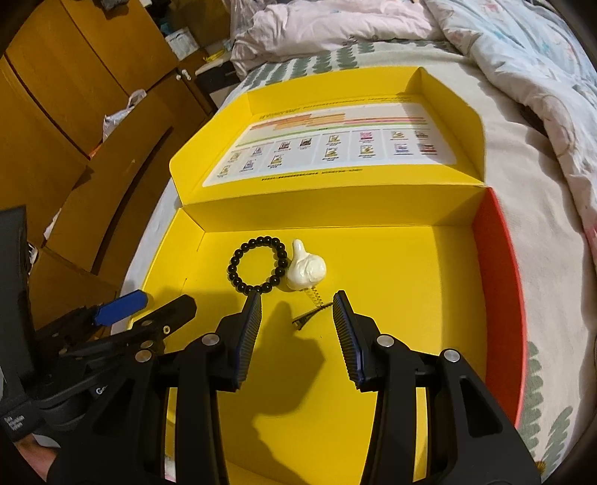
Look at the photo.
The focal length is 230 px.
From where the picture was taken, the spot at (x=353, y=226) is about 0.221m away.
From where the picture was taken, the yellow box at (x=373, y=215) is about 0.203m away.
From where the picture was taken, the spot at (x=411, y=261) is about 0.182m away.
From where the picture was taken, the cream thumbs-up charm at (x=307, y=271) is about 0.176m away.
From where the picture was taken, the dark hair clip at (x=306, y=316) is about 0.186m away.
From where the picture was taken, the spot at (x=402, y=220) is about 0.198m away.
